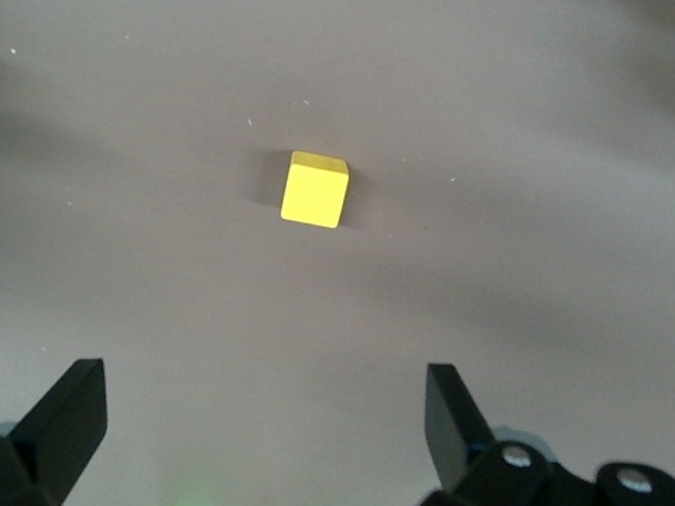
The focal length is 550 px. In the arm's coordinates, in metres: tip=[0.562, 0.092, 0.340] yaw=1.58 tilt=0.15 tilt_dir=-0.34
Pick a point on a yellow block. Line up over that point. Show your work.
Yellow block: at (318, 178)
Where the gripper would land: (310, 145)
Offset right in the image ~ 0.008 m
Offset up in the image ~ -0.019 m
Image right, in the arm's axes = (cos(yaw), sin(yaw)) = (cos(1.58), sin(1.58)) = (-0.009, 1.000)
Image up, in the arm's axes = (-sin(yaw), cos(yaw)) = (-1.000, -0.009)
Move = offset right * image right + offset up * image up = 0.008 * (-0.009, 1.000) + (-0.019) * (-1.000, -0.009) = (0.019, 0.008) m
New position = tip + move = (0.562, 0.092) + (0.019, 0.008) = (0.581, 0.100) m
Length of the move = sqrt(0.019**2 + 0.008**2) = 0.021 m
Lined up before the move (within 0.02 m)? 0.021 >= 0.02, so no
